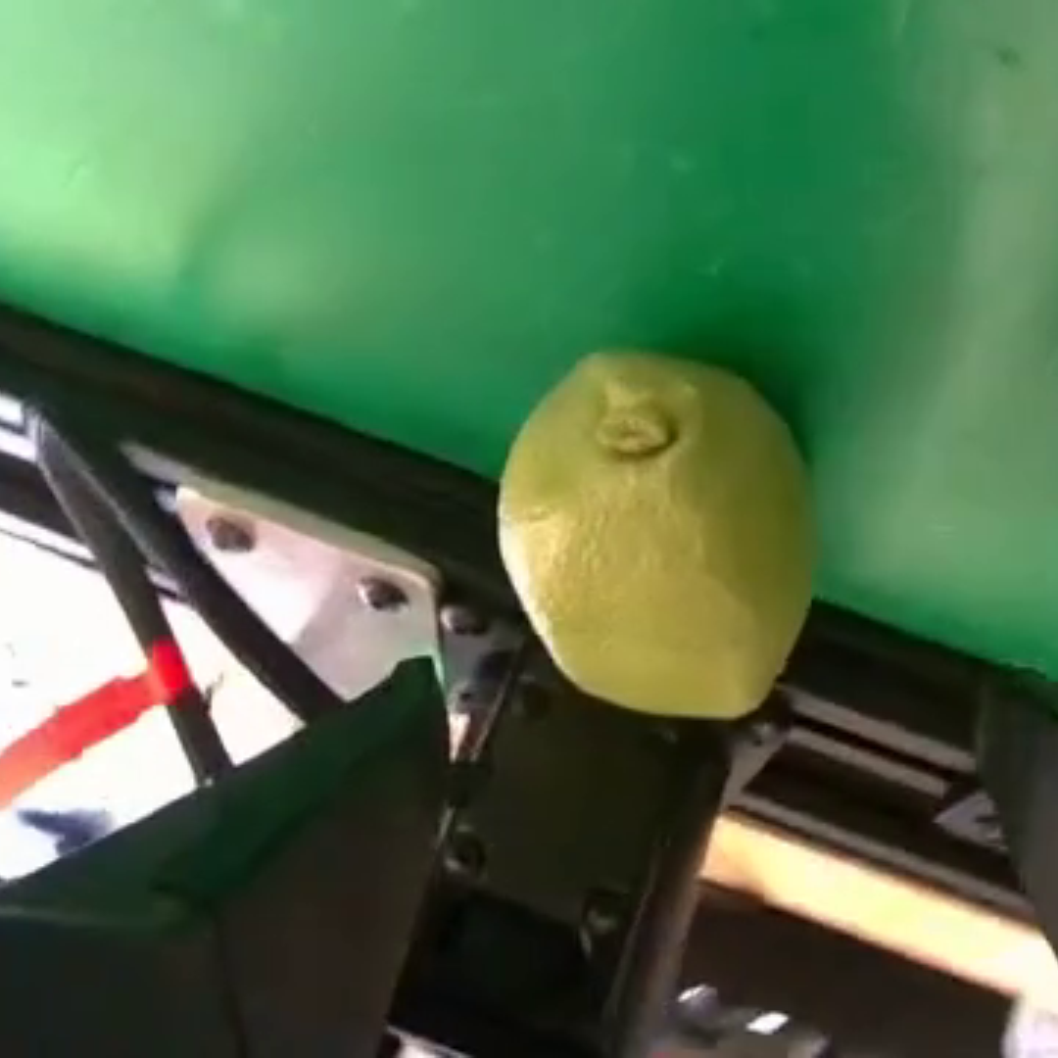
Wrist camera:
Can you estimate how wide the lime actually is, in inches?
1.7 inches
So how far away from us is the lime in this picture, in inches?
4.7 inches
